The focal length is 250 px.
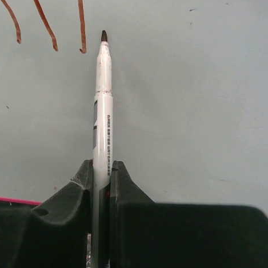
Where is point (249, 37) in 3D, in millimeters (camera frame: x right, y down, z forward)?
(59, -50, 131)

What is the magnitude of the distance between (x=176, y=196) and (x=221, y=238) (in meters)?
0.222

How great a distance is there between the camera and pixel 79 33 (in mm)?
134

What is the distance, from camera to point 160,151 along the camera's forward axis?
0.656 ft

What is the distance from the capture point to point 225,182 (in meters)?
0.223

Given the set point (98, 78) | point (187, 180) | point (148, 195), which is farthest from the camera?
point (148, 195)

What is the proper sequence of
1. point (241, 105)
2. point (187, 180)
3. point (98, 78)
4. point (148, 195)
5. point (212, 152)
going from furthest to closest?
point (148, 195) > point (187, 180) > point (212, 152) > point (241, 105) > point (98, 78)

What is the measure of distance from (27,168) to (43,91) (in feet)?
0.326

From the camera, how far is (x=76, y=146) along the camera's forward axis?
0.666 ft

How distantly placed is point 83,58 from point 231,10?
0.266 ft

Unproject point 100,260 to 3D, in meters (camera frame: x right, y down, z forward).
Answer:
(-0.013, 0.049, 0.095)

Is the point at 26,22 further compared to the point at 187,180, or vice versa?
the point at 187,180

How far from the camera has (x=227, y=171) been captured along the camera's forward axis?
0.697 feet

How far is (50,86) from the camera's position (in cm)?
16.1

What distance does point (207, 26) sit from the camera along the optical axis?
12.8 cm

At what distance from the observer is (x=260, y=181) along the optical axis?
0.220m

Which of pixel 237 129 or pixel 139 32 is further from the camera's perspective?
pixel 237 129

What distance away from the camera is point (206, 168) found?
0.211 metres

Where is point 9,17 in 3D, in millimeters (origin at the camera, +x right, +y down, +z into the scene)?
(-67, -63, 129)

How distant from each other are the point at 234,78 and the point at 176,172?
0.319ft

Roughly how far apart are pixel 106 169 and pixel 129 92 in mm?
60

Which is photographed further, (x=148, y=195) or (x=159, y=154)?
(x=148, y=195)

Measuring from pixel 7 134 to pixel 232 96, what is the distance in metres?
0.172
